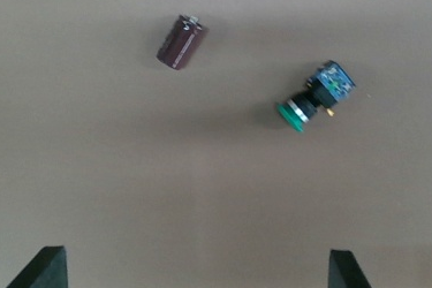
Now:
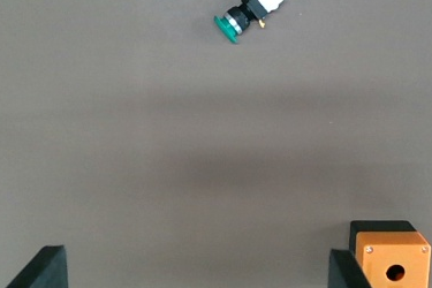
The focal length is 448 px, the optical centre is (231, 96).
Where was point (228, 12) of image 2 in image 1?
[293, 99]
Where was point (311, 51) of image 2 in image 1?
[380, 134]
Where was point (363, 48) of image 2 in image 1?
out of view
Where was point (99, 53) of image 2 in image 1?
[154, 141]
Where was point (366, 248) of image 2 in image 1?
out of view
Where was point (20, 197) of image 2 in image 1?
[75, 282]
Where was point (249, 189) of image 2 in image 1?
[312, 271]
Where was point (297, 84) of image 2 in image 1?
[364, 168]
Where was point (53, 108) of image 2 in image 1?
[107, 197]
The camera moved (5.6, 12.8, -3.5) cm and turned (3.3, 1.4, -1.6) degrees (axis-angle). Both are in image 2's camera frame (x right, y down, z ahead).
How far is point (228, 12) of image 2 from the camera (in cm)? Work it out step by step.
In image 1: (293, 99)
Lens distortion: small
With the camera's turn undone = (293, 99) rotated by (-3.3, -1.4, 1.6) degrees = (282, 126)
Shift in y = 126 - 12 = 114 px
Pixels from centre = 126 - 96 = 30 px
Depth = (focal length × move down - pixels from centre × move ahead) / shift = (448 × 12.8 - 30 × (-3.5)) / 114 = (5734.4 - (-105)) / 114 = 5839.4 / 114 = 51.2 cm
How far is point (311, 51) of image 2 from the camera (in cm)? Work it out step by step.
In image 1: (380, 134)
Lens distortion: small
With the camera's turn undone = (380, 134) rotated by (-3.3, -1.4, 1.6) degrees = (367, 164)
Shift in y = 164 - 51 = 113 px
Pixels from centre = 164 - 96 = 68 px
Depth = (focal length × move down - pixels from centre × move ahead) / shift = (448 × 12.8 - 68 × (-3.5)) / 113 = (5734.4 - (-238)) / 113 = 5972.4 / 113 = 52.9 cm
